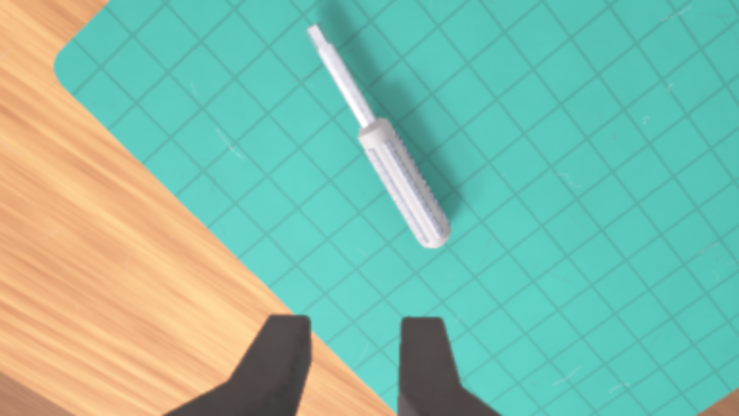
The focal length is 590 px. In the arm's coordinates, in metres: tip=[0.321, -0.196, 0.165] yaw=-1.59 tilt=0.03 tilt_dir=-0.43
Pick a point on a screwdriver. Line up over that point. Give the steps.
Screwdriver: pixel (386, 151)
Where the gripper would land: (383, 158)
Error right in the picture ~ 0.001 m
Error up in the picture ~ 0.003 m
Picture right, in the arm's axes = (cos(yaw), sin(yaw)) = (cos(-1.59), sin(-1.59)) = (-0.019, -1.000)
Picture up, in the arm's axes = (-sin(yaw), cos(yaw)) = (1.000, -0.019)
Move = error right * picture right + error up * picture up = 0.001 * (-0.019, -1.000) + 0.003 * (1.000, -0.019) = (0.003, -0.001) m
New position = tip + move = (0.321, -0.196) + (0.003, -0.001) = (0.324, -0.197) m
Distance to move = sqrt(0.003**2 + (-0.001)**2) = 0.003 m
Already lined up (within 0.02 m)? 0.003 < 0.02, so yes
